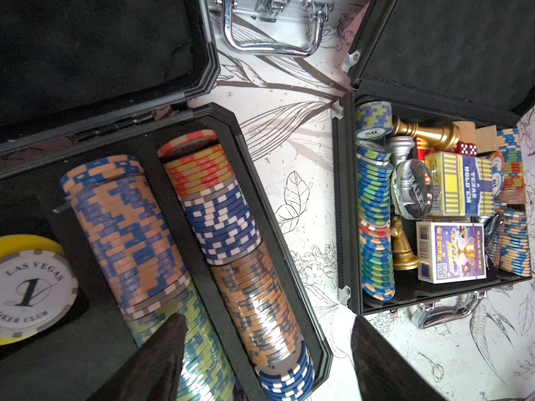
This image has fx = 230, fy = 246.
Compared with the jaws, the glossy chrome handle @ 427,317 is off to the right.
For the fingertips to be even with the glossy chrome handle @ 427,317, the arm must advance 0.127 meters.
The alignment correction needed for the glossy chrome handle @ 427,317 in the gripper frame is 0.196 meters right and 0.163 meters down.
